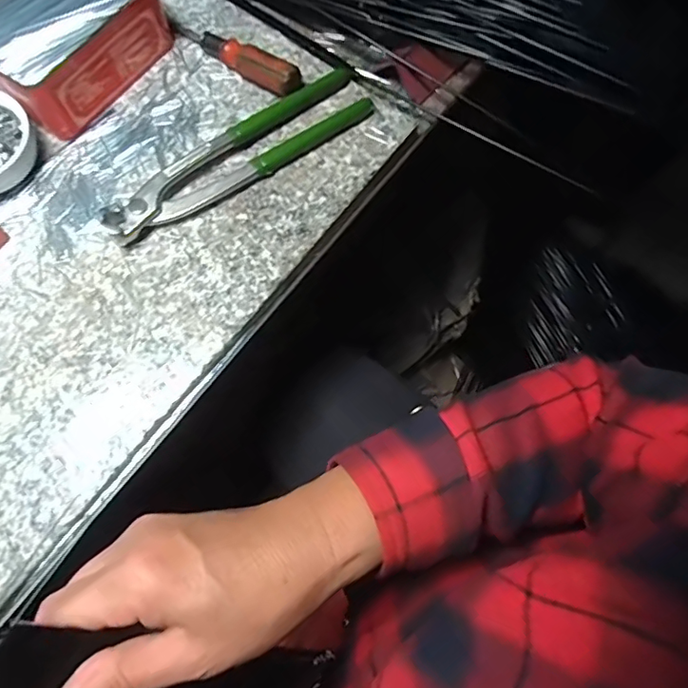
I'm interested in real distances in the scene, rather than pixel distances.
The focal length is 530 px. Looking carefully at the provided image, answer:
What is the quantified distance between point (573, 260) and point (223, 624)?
1041mm

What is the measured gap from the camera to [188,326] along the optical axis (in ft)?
1.083

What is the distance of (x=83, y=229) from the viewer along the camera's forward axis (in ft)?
1.133

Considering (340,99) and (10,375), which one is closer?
(10,375)

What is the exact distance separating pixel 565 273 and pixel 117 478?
0.981 m

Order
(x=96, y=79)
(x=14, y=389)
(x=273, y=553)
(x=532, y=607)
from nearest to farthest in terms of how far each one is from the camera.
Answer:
(x=532, y=607)
(x=273, y=553)
(x=14, y=389)
(x=96, y=79)

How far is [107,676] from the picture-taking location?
20.7 cm

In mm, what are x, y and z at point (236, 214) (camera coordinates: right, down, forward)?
(-72, -87, 355)

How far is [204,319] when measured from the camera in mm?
331

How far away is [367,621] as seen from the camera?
13.82 inches

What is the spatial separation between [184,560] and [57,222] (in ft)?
0.819

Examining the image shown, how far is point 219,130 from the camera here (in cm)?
37.5

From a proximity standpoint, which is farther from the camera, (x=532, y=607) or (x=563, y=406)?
(x=563, y=406)

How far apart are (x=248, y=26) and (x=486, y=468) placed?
0.364 m

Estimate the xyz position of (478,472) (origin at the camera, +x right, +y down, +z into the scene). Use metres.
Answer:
(0.066, 0.064, 0.261)

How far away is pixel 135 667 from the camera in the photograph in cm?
20.8

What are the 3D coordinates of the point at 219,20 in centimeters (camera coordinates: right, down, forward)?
(-9.5, -24.7, 40.4)

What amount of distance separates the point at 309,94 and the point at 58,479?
303 mm

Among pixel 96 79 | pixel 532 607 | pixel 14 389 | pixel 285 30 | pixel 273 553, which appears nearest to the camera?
pixel 532 607

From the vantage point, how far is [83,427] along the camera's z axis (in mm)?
309

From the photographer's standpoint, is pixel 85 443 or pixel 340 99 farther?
pixel 340 99

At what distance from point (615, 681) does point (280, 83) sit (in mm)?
372

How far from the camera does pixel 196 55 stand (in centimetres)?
39.4
